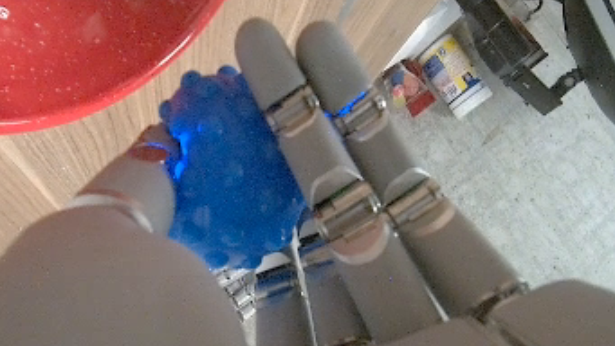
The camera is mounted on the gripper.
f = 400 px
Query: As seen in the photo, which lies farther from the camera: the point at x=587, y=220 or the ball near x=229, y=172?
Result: The point at x=587, y=220.
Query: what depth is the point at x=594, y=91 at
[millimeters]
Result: About 1017mm.
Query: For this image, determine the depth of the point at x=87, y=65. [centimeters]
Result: About 19.5cm.
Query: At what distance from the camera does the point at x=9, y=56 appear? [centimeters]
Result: About 16.9cm.
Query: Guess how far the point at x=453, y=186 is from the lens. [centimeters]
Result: About 128.8cm.
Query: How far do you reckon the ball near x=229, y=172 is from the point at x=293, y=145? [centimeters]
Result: About 2.2cm.
